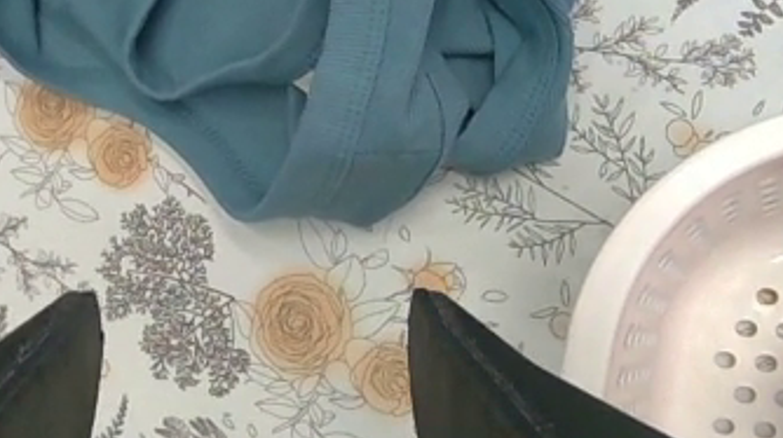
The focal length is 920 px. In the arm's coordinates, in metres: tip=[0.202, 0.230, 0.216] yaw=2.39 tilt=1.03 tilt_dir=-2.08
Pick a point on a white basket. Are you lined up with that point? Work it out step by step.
White basket: pixel (779, 254)
Going straight down, the gripper lands at: (467, 305)
Offset right in the image ≈ 0.101 m
Offset up in the image ≈ 0.016 m
Image right, in the arm's axes = (cos(yaw), sin(yaw)) = (cos(2.39), sin(2.39)) = (-0.731, 0.683)
Image up, in the arm's axes = (-sin(yaw), cos(yaw)) = (-0.683, -0.731)
Move = offset right * image right + offset up * image up = 0.101 * (-0.731, 0.683) + 0.016 * (-0.683, -0.731) = (-0.085, 0.057) m
Target = tip + move = (0.202, 0.230) + (-0.085, 0.057) = (0.117, 0.287) m
Length of the move = sqrt((-0.085)^2 + 0.057^2) = 0.102 m
Lined up (within 0.02 m)? 0.102 >= 0.02, so no
